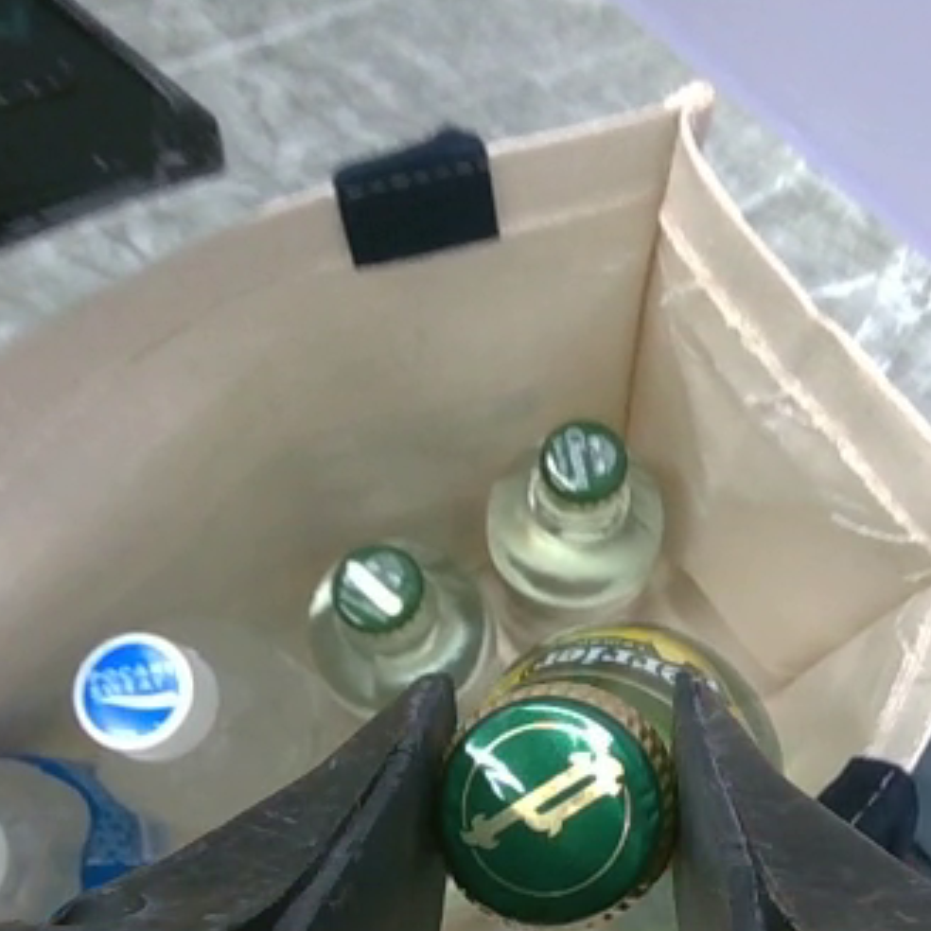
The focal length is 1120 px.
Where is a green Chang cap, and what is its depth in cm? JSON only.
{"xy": [583, 455], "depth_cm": 34.3}
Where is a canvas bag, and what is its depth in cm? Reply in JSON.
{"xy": [259, 407], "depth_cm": 31.4}
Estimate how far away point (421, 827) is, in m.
0.09
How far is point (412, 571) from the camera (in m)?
0.33
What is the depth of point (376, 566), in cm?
32.8
